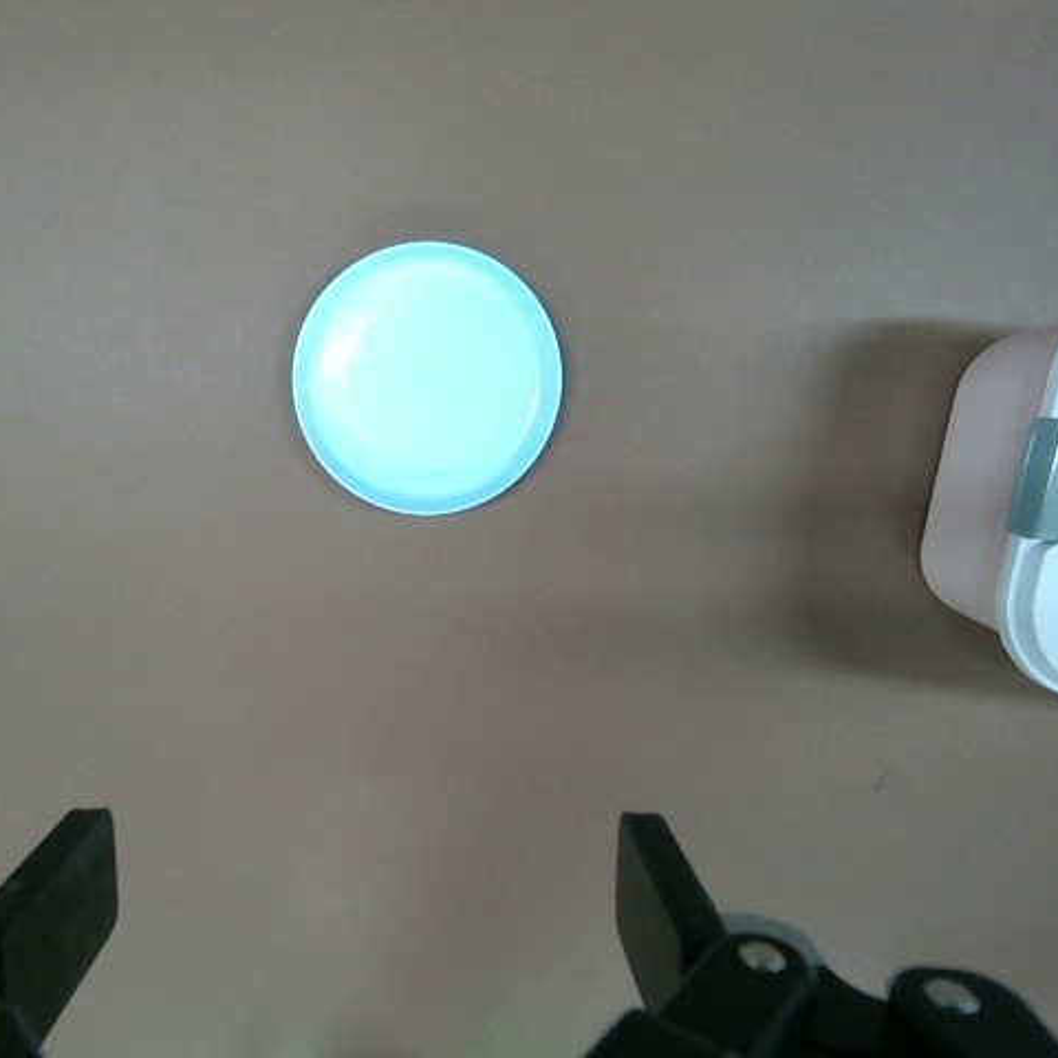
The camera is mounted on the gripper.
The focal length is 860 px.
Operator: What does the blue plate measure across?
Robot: Maybe 0.185 m.
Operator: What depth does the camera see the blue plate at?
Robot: About 0.599 m from the camera.
